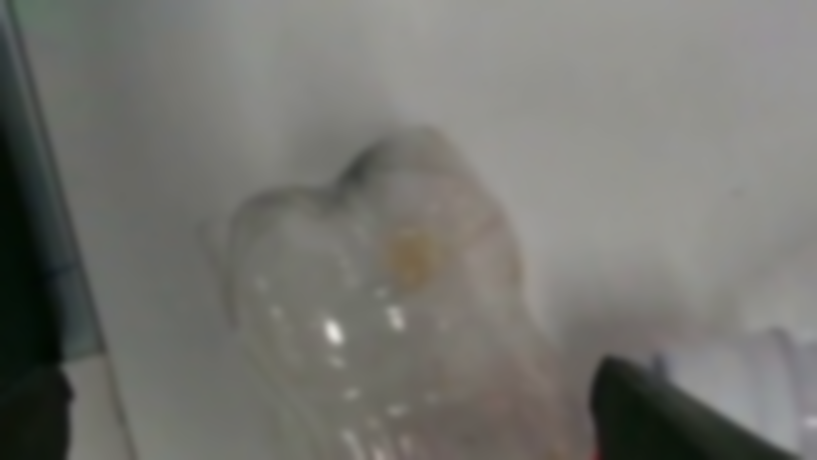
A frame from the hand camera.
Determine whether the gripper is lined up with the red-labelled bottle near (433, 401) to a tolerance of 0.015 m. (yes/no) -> no
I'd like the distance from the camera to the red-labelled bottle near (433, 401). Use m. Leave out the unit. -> 0.171
